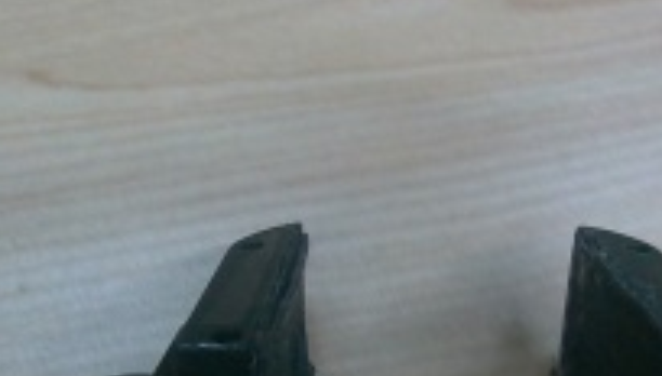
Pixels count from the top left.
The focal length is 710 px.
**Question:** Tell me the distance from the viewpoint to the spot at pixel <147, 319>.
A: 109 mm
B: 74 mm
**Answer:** A

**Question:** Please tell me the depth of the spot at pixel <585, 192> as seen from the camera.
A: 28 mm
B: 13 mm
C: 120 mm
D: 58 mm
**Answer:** C

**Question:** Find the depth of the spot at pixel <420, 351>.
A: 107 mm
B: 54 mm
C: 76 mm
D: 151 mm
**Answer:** A

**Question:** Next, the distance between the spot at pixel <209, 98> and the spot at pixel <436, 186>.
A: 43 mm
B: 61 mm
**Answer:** A

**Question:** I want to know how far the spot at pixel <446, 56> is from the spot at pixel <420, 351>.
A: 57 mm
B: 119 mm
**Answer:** A

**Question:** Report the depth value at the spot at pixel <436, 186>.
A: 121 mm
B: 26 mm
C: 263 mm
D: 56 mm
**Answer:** A

